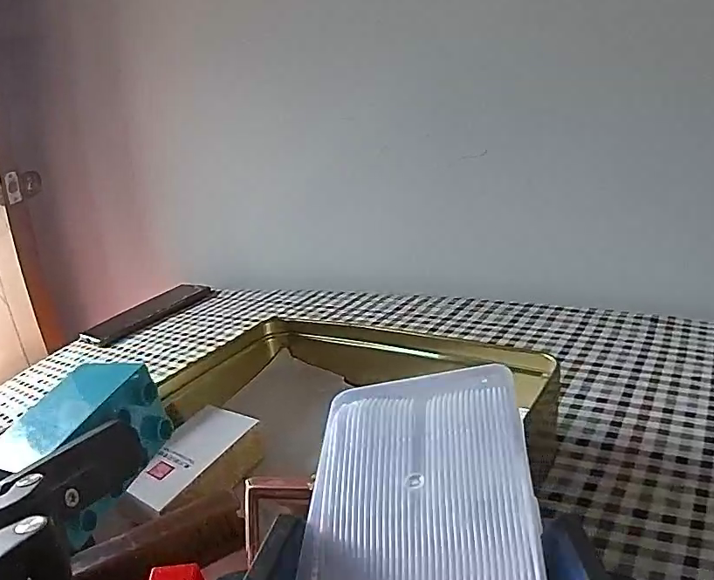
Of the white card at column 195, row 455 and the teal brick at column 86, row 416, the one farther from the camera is the white card.
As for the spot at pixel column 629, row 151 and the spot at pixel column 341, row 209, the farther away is the spot at pixel column 341, row 209.
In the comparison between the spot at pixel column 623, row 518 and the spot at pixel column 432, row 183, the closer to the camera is the spot at pixel column 623, row 518.
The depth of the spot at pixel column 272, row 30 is 20.8 inches.
